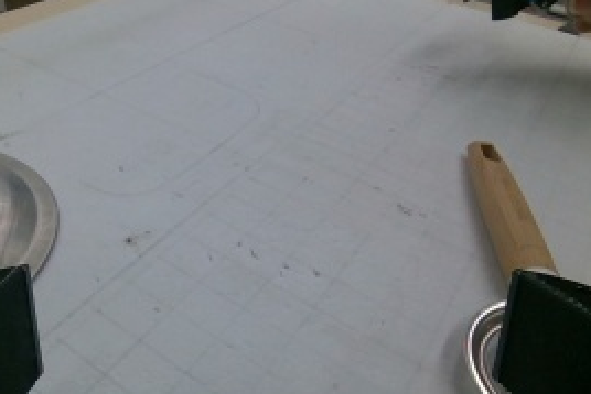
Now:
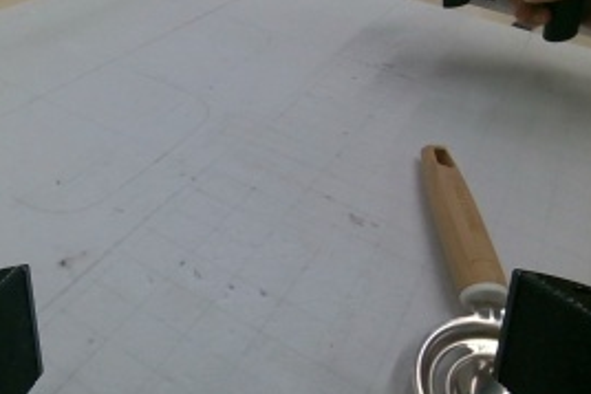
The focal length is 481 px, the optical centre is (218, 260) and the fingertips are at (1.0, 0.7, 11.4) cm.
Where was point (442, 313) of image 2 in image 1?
[490, 296]
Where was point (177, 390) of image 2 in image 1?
[238, 356]
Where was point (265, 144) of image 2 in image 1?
[315, 138]
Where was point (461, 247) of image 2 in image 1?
[510, 235]
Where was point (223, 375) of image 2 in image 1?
[281, 344]
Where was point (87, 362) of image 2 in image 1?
[154, 327]
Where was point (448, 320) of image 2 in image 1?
[496, 302]
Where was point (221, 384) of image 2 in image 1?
[279, 352]
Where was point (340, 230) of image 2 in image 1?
[389, 218]
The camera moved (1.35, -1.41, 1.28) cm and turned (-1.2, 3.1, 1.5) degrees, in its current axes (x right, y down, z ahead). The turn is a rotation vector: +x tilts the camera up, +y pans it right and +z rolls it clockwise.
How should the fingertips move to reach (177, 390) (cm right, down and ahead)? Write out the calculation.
Same point in image 1: (238, 356)
Lens distortion: small
Corrected for the turn = (238, 356) rotated by (1.2, -3.1, -1.5) degrees = (214, 345)
Shift in y = 345 − 390 = -45 px
Pixels from centre = 345 − 260 = 85 px
Depth = (focal length × move down − pixels from centre × move ahead) ÷ shift = (481 × (-1.41) − 85 × 1.28) ÷ (-45) = (-678.21 − 108.8) ÷ (-45) = -787.01 ÷ (-45) = 17.5 cm
Right of the camera = (x − centre x) × depth ÷ focal length = (177 − 218) × 17.5 ÷ 481 = -1.5 cm
Down from the camera = (y − centre y) × depth ÷ focal length = (390 − 260) × 17.5 ÷ 481 = 4.7 cm
Offset = (right, down, depth) − fingertips = (-1.5, 4.7, 17.5) − (1.0, 0.7, 11.4) = (-2.5, 4.0, 6.1) cm
Between the fingers? no
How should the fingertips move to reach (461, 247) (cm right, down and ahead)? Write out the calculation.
Same point in image 1: (510, 235)
Lens distortion: small
Corrected for the turn = (510, 235) rotated by (1.2, -3.1, -1.5) degrees = (475, 219)
Shift in y = 219 − 247 = -28 px
Pixels from centre = 219 − 260 = -41 px
Depth = (focal length × move down − pixels from centre × move ahead) ÷ shift = (481 × (-1.41) − (-41) × 1.28) ÷ (-28) = (-678.21 − (-52.48)) ÷ (-28) = -625.73 ÷ (-28) = 22.3 cm
Right of the camera = (x − centre x) × depth ÷ focal length = (461 − 218) × 22.3 ÷ 481 = 11.3 cm
Down from the camera = (y − centre y) × depth ÷ focal length = (247 − 260) × 22.3 ÷ 481 = -0.6 cm
Offset = (right, down, depth) − fingertips = (11.3, -0.6, 22.3) − (1.0, 0.7, 11.4) = (10.3, -1.3, 10.9) cm
Between the fingers? no
